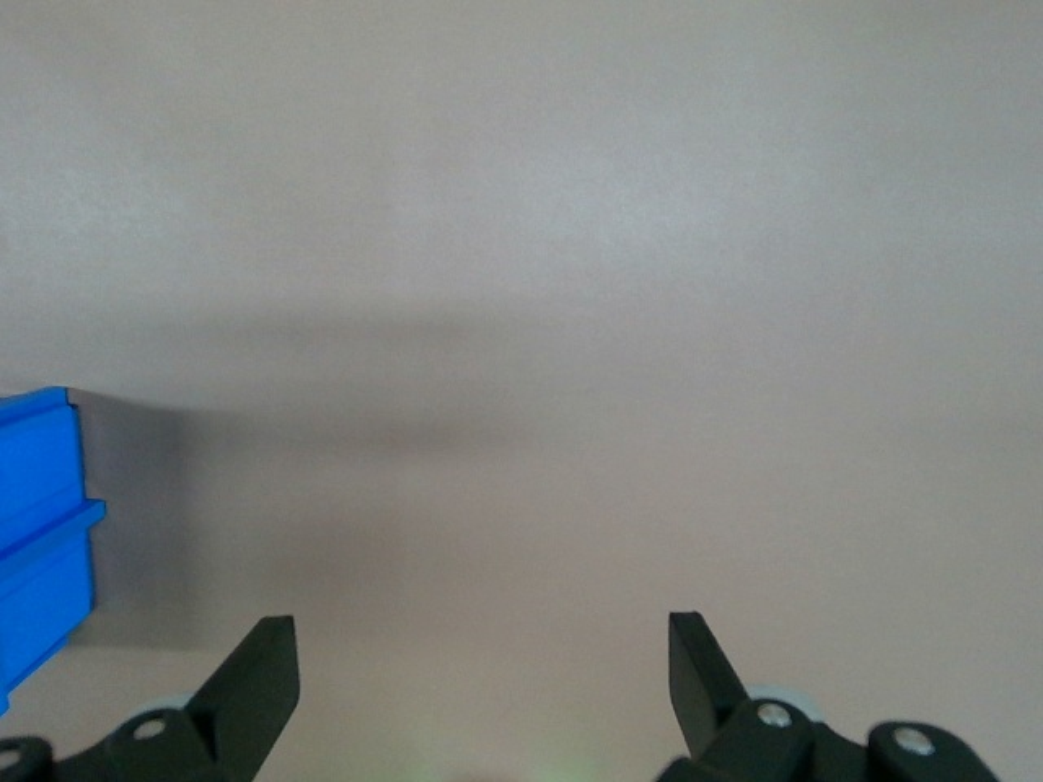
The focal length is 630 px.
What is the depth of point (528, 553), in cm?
64.8
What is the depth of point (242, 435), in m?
0.616
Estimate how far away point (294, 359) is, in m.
0.601
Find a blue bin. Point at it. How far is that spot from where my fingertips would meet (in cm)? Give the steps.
Where the fingertips would meet: at (483, 623), depth ≈ 16.4 cm
Blue bin: at (49, 514), depth ≈ 57.0 cm
Ahead = object depth - fingertip depth = 57.0 - 16.4 = 40.6 cm
Right of the fingertips ≈ -42.3 cm
Down from the fingertips ≈ 5.0 cm
Distance = √(ahead² + right² + down²) = √(40.6² + (-42.3)² + 5.0²) = 58.8 cm
